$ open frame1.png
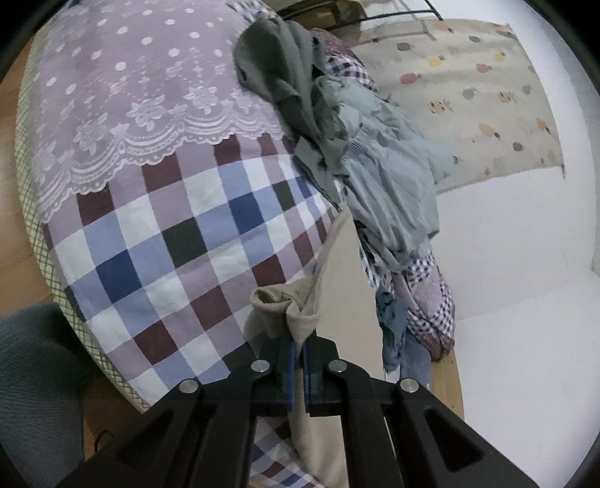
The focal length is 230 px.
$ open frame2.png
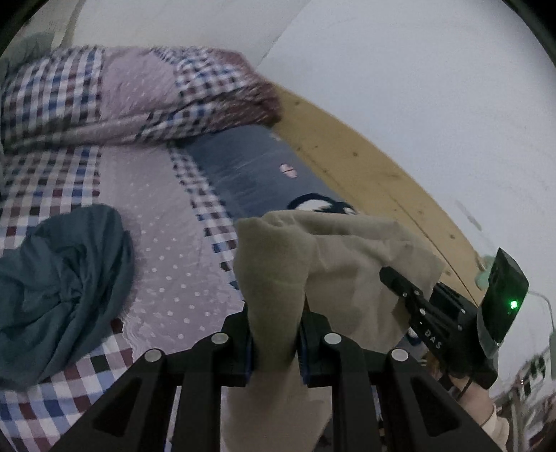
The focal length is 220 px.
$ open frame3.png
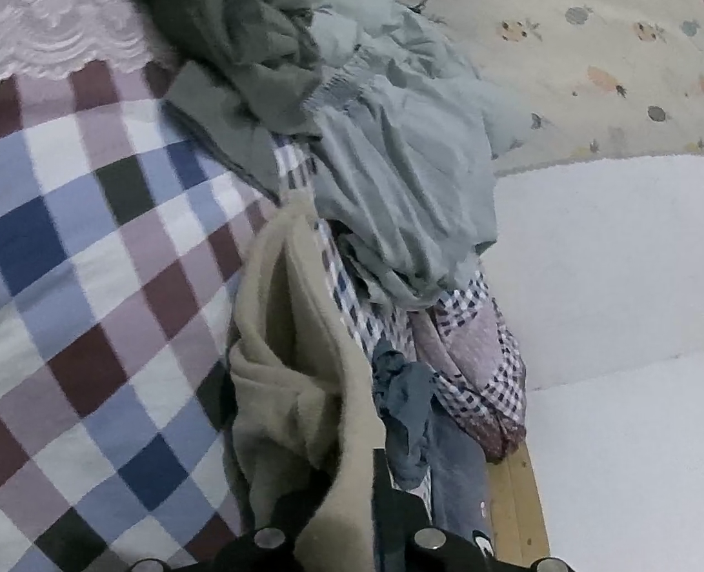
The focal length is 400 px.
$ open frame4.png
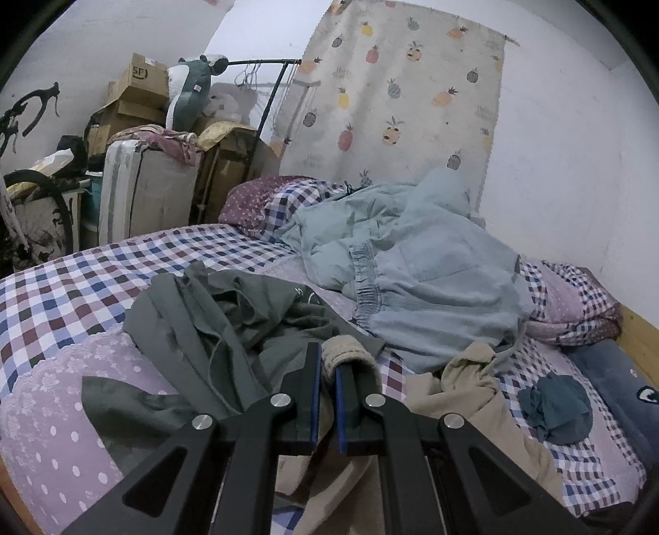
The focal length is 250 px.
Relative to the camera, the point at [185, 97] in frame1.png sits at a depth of five inches.
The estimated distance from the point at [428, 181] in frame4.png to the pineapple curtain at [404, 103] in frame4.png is thirty-one inches.
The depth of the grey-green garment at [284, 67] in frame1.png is seven inches.
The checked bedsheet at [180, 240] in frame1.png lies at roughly five inches from the camera.
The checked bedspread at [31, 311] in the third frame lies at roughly four inches from the camera.
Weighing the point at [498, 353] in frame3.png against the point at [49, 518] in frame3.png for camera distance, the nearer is the point at [49, 518] in frame3.png.
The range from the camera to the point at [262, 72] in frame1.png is seven inches.
